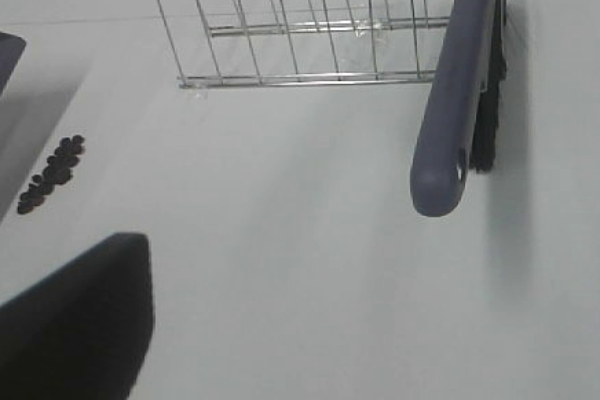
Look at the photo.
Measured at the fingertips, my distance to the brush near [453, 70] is 311 millimetres.
